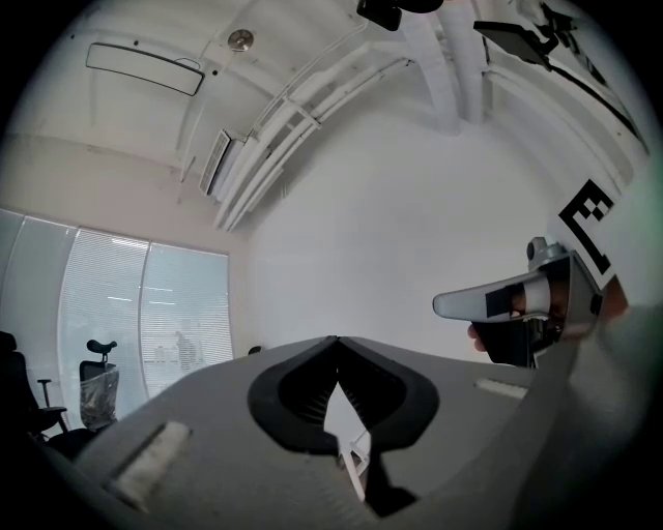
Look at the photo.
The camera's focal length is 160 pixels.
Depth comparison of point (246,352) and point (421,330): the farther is point (246,352).
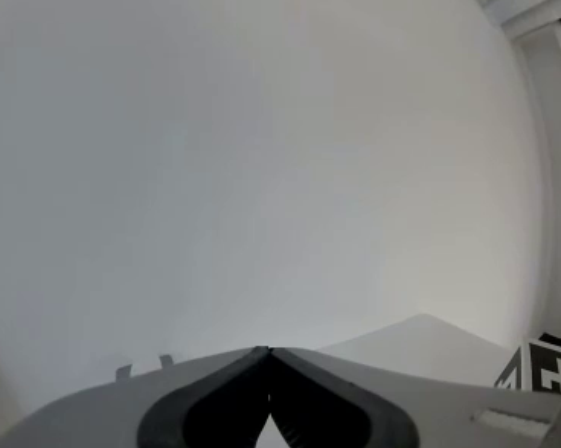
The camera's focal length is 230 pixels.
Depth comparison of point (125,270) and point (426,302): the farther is point (426,302).
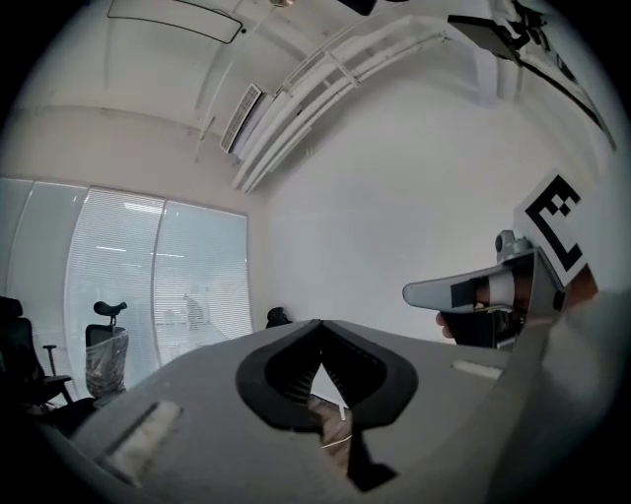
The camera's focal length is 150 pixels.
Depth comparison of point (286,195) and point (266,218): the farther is point (266,218).
